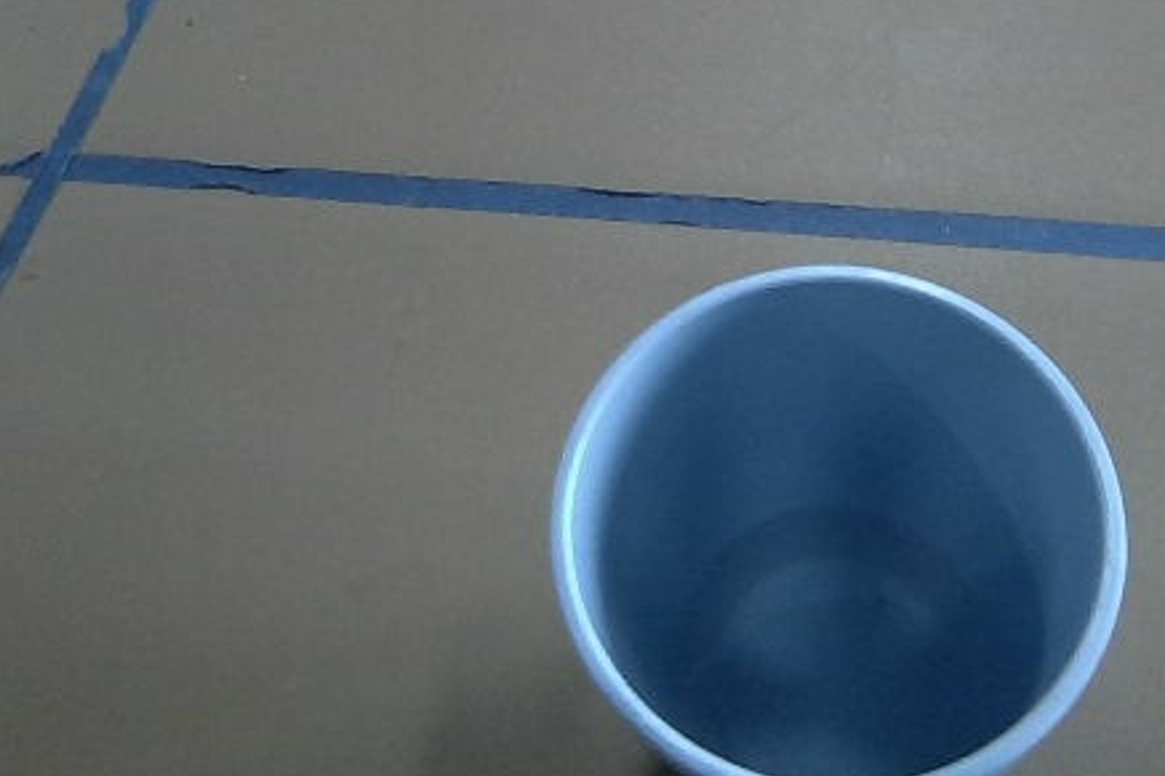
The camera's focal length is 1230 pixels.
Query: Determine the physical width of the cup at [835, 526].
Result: It measures about 7.8 centimetres.
